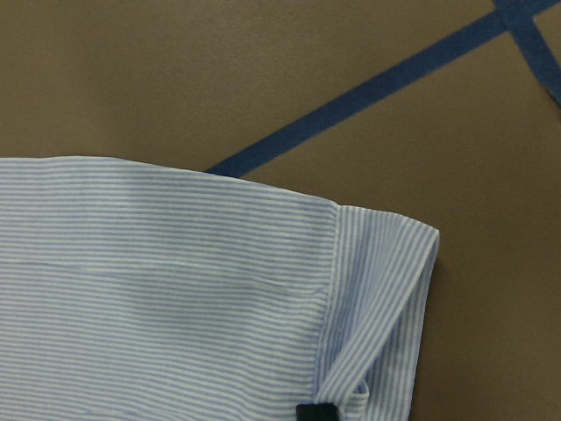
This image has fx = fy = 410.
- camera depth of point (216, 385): 0.177 meters
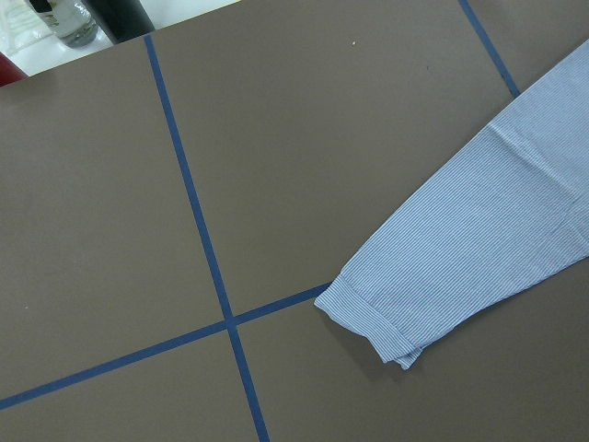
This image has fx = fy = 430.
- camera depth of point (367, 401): 0.434 meters
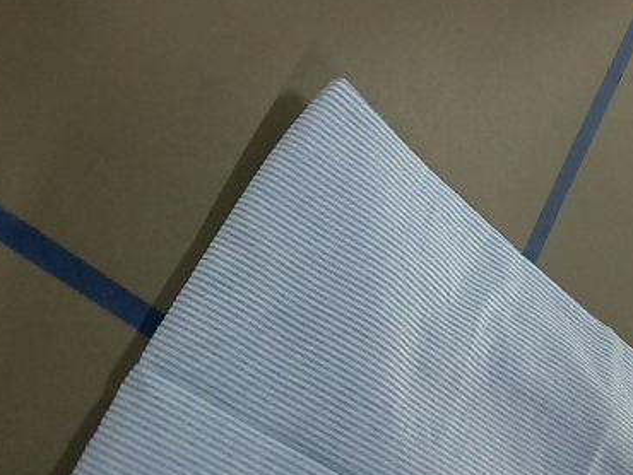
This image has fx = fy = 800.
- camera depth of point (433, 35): 0.365 meters
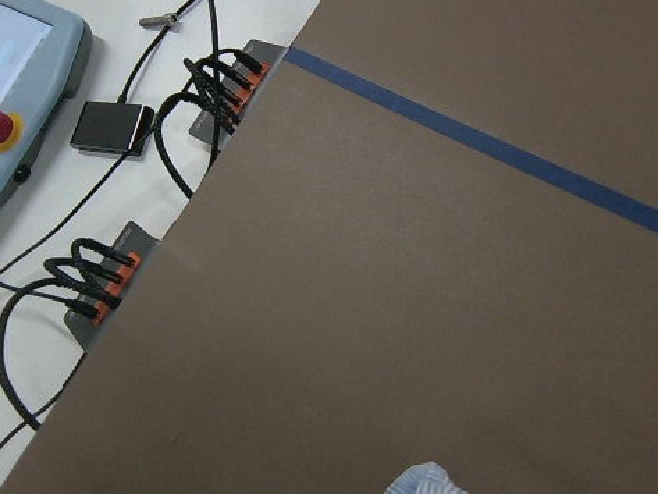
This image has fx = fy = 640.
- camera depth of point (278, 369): 0.334 meters
